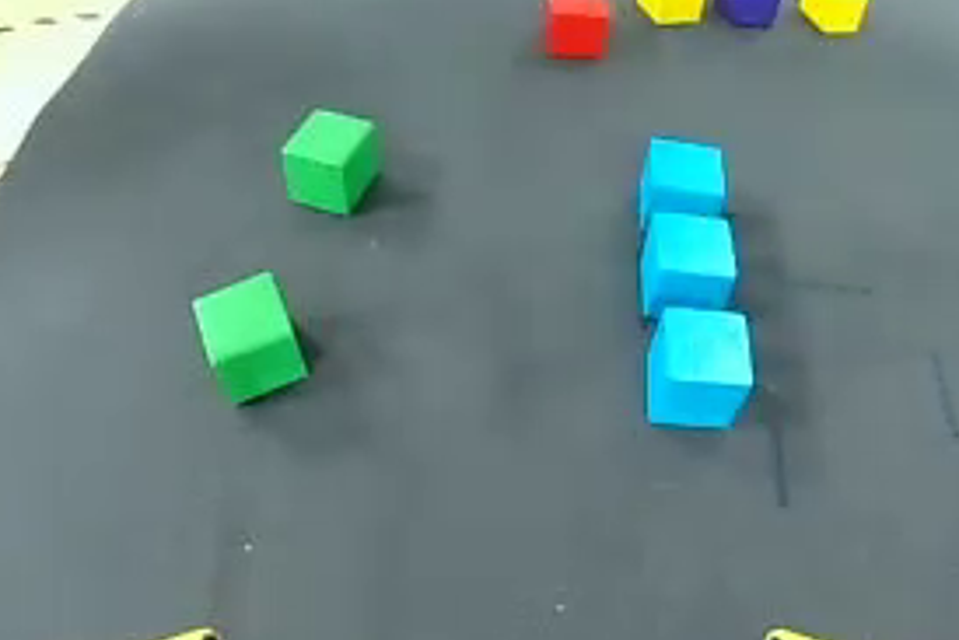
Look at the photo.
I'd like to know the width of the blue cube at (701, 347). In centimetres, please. around 3.4 centimetres
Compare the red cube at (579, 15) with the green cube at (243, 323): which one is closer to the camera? the green cube
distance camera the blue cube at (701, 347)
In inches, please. around 9.5 inches
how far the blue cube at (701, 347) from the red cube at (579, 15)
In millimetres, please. around 215 millimetres
